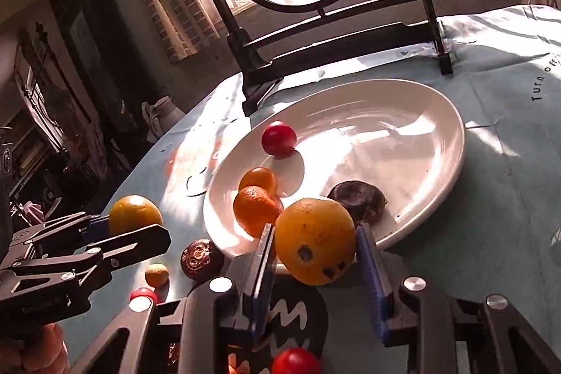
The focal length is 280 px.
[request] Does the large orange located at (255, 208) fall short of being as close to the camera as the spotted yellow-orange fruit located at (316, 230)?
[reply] Yes.
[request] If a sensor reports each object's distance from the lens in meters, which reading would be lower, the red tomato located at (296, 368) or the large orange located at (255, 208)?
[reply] The red tomato.
